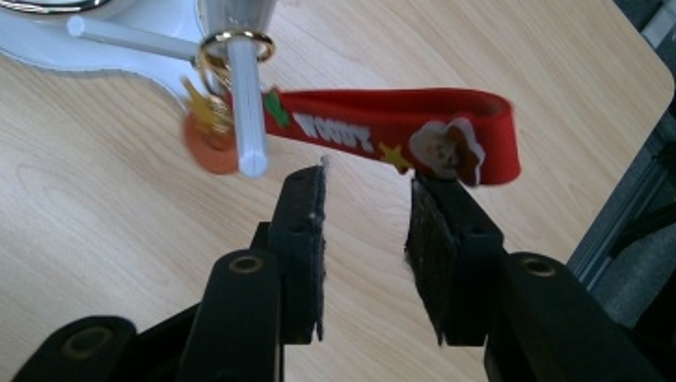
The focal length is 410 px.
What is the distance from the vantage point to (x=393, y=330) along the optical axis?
0.34 m

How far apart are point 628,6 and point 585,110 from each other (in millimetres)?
1249

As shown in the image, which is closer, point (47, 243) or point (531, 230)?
point (47, 243)

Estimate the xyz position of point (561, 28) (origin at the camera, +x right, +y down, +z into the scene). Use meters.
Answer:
(0.213, -0.154, 0.383)

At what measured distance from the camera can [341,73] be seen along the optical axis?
12.85 inches

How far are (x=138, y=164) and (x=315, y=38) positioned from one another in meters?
0.17

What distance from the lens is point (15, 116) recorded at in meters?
0.27

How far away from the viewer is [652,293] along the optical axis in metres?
1.29

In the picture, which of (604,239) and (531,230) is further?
(604,239)

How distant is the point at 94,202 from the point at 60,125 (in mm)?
56

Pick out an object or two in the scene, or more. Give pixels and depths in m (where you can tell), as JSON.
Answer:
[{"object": "white peg", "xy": [248, 105], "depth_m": 0.102}, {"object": "red strap keychain", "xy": [388, 131]}]

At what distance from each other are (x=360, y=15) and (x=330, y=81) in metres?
0.06

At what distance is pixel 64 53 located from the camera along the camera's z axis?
10.33 inches

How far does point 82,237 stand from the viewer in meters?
0.28

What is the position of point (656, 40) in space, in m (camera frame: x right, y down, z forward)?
(1.043, -0.495, 1.321)

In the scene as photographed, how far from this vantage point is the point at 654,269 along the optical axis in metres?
1.28

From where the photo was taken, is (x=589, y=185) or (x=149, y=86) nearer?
(x=149, y=86)

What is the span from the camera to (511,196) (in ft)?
1.23
